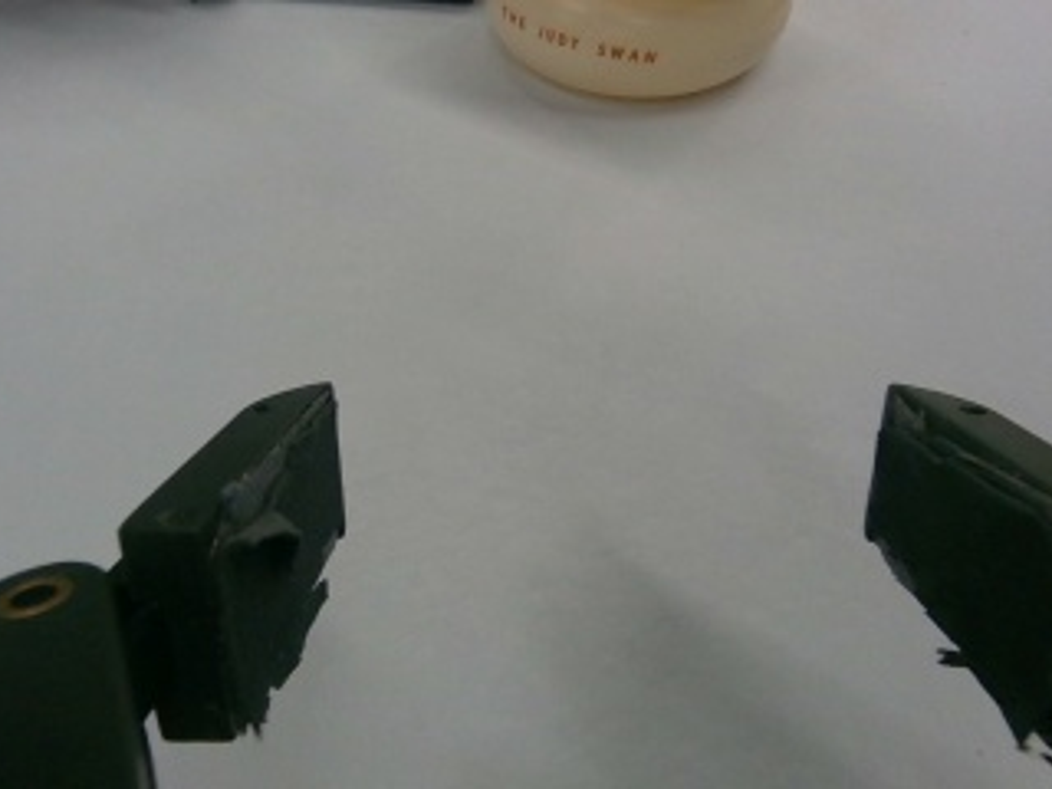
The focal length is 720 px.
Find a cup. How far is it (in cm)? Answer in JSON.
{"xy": [642, 41], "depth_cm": 20.8}
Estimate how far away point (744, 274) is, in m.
0.187
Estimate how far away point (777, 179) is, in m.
0.210
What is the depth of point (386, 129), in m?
0.223
